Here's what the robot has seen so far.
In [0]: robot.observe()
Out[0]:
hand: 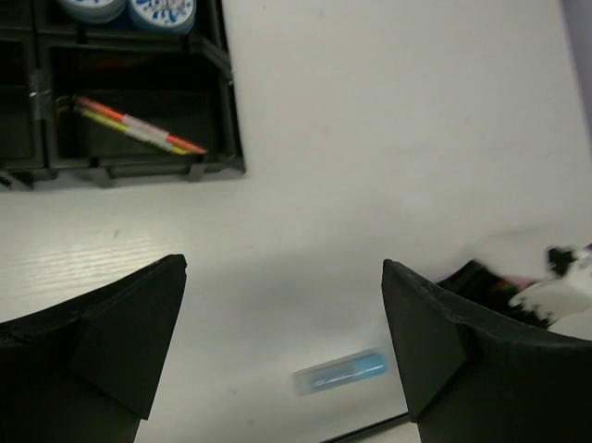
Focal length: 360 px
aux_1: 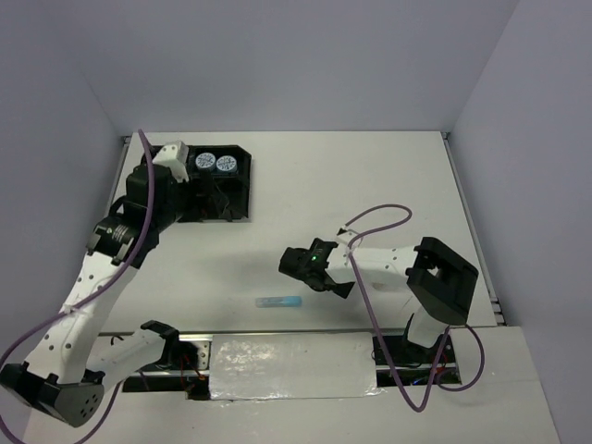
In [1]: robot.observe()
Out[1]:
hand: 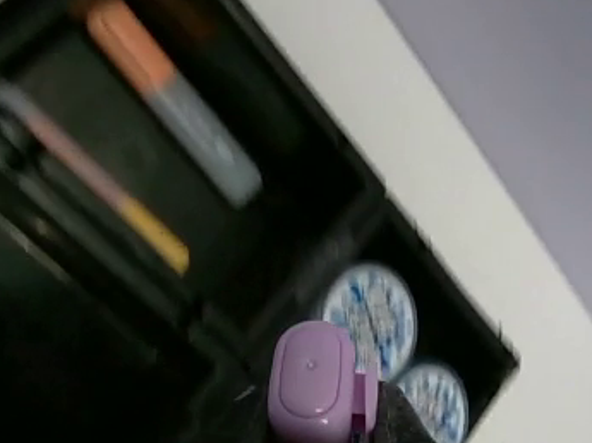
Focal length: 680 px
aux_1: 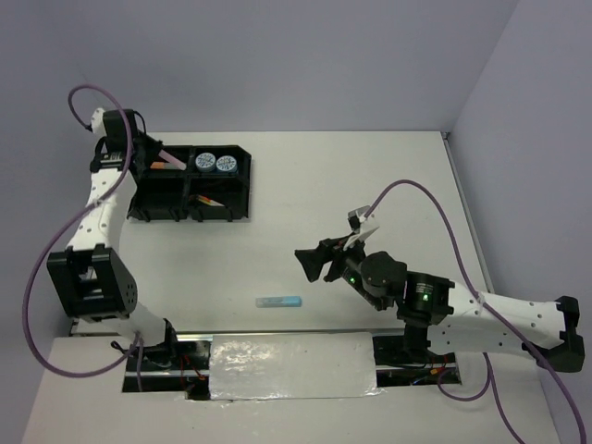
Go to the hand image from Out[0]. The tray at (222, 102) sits 29.6 centimeters from the gripper's fingertips.
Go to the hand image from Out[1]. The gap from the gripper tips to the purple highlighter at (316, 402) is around 3.3 centimeters.
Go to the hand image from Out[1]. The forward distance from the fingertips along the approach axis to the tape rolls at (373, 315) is 14.7 centimeters.
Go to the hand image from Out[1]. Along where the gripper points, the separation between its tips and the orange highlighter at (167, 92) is 22.7 centimeters.
